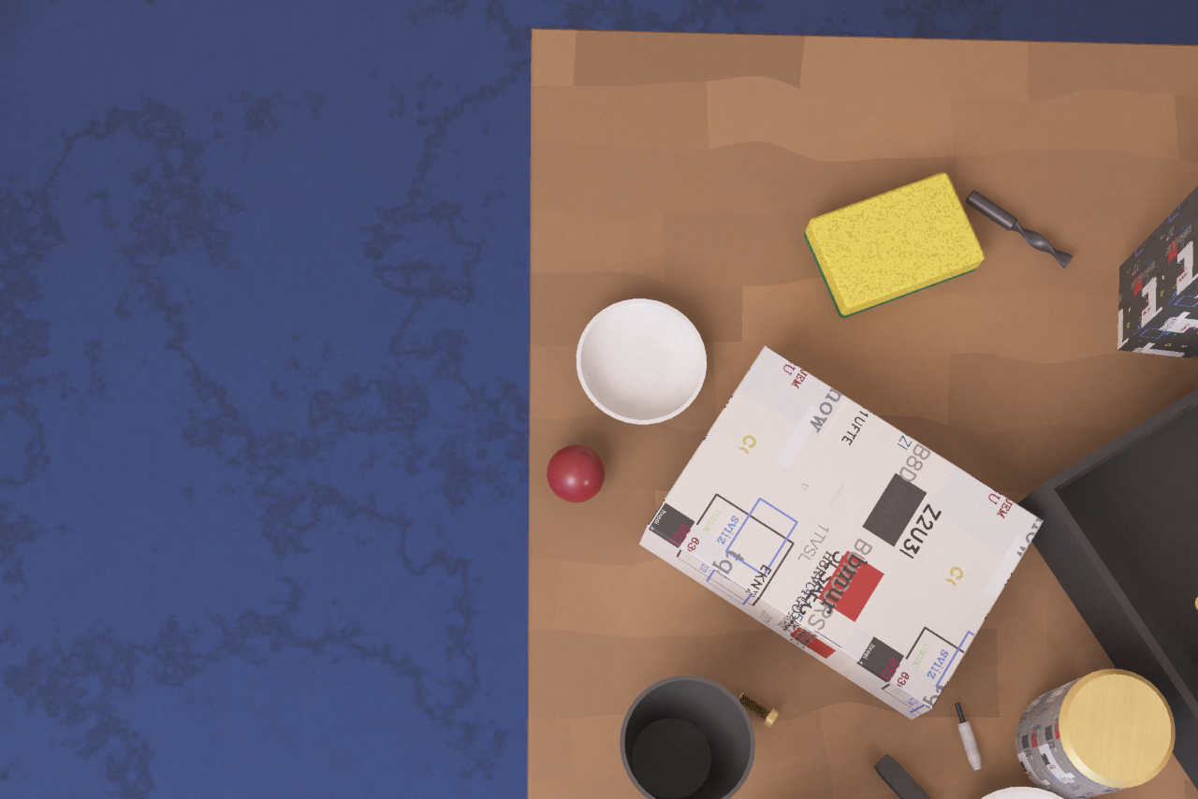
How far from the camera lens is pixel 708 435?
1328mm

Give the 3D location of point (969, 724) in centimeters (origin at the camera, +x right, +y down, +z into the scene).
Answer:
(24.9, 21.8, 134.5)

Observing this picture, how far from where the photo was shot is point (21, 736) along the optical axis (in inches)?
84.33

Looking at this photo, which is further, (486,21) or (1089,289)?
(486,21)

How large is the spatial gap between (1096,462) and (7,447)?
1331 mm

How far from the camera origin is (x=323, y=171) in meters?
2.335

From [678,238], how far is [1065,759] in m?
0.451

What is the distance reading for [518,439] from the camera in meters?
2.265

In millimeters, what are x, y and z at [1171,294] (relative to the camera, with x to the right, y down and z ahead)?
(378, -70, 1323)

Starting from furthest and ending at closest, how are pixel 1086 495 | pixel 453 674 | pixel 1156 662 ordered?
1. pixel 453 674
2. pixel 1086 495
3. pixel 1156 662

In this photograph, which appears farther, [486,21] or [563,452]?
[486,21]

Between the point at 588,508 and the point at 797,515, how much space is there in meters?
0.150

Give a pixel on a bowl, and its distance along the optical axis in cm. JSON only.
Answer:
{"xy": [641, 361], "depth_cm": 140.1}

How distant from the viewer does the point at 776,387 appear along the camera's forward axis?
134.0 cm

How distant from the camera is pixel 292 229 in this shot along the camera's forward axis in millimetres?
2314

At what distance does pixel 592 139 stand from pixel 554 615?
347mm

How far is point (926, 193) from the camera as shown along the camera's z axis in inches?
56.06

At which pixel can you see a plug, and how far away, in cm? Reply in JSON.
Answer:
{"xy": [969, 740], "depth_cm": 134.1}

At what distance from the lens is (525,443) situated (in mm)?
2265
